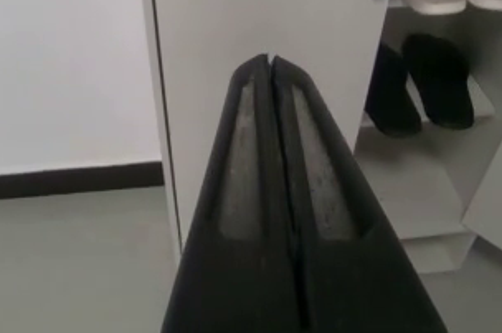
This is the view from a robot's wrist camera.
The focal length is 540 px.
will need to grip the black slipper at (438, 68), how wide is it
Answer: Approximately 8.5 cm.
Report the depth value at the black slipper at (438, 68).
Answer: Its depth is about 81.9 cm.
